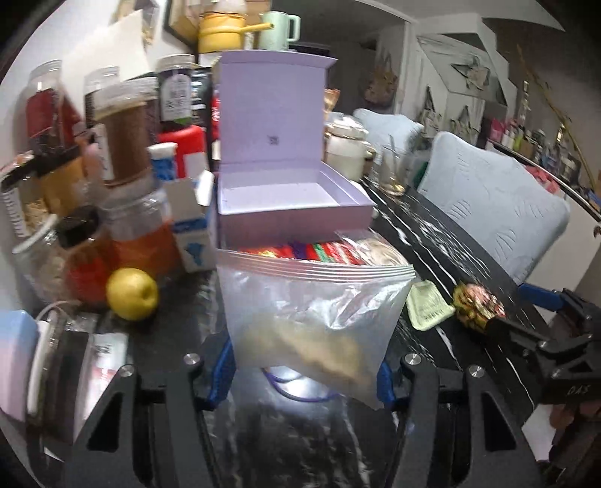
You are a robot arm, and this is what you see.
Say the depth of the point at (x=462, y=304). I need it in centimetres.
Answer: Estimated at 21.3 centimetres.
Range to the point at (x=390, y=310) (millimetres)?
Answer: I'd estimate 91 millimetres.
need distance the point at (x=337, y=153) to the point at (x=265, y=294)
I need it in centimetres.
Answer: I'd say 45.3 centimetres.
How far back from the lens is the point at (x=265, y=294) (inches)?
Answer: I'd say 3.7 inches.
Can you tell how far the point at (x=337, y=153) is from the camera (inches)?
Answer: I'd estimate 18.4 inches.
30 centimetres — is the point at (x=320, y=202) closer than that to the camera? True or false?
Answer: false
